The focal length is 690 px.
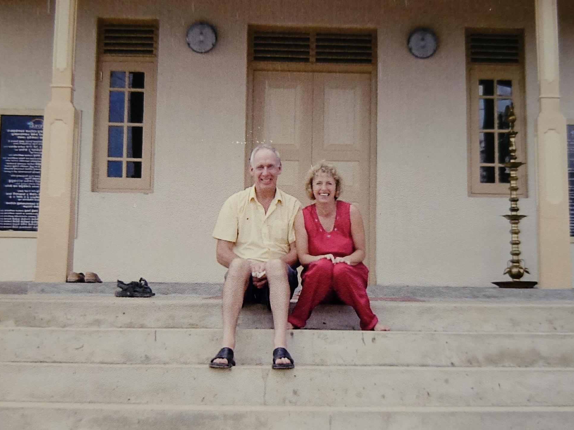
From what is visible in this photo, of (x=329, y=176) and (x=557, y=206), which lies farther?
(x=557, y=206)

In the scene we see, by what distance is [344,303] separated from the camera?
4306 mm

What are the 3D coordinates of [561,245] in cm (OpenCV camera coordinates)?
(229, 25, 582)

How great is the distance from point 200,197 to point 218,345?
11.6 feet

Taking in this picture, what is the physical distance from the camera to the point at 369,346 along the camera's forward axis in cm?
392

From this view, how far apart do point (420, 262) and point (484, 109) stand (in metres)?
1.83

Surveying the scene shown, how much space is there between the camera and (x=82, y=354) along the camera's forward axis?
3898mm

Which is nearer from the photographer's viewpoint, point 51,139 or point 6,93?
point 51,139

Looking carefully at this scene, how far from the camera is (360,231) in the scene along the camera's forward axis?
14.2ft

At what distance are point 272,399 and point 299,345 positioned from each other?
1.32ft

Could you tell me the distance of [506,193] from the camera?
7396mm

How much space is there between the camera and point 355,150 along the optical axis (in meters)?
7.48

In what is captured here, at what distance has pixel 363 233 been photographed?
4379 millimetres

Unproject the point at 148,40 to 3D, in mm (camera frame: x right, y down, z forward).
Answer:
(-1501, -1893, 7440)

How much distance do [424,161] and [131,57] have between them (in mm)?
3347

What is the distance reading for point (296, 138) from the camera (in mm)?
7446

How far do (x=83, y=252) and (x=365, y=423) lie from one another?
4552mm

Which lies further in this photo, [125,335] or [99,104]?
[99,104]

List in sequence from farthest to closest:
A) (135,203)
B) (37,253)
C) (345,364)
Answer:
(135,203) > (37,253) > (345,364)

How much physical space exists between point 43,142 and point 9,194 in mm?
1456

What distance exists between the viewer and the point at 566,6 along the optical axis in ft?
24.7

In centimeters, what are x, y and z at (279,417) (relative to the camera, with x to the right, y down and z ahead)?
(-4, 101, 343)

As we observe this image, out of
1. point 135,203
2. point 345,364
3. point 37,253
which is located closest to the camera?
point 345,364
